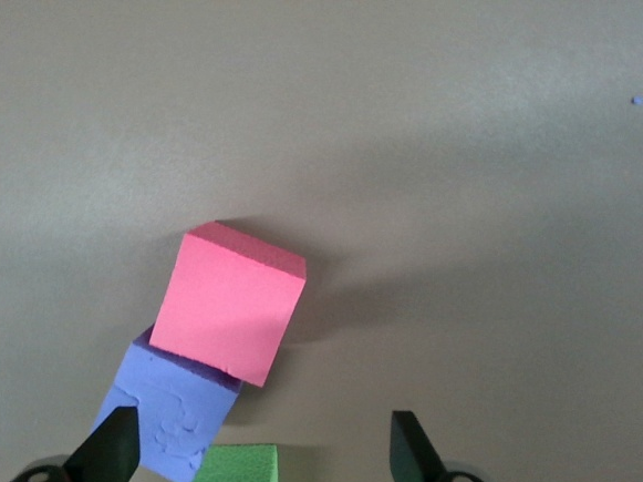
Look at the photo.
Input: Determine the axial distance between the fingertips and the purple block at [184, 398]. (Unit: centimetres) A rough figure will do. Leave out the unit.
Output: 5
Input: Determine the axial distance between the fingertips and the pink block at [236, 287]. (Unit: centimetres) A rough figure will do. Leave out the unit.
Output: 4
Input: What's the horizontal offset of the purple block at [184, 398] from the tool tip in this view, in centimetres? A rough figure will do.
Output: left by 4
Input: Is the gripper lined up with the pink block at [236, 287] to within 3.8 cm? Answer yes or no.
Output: No.
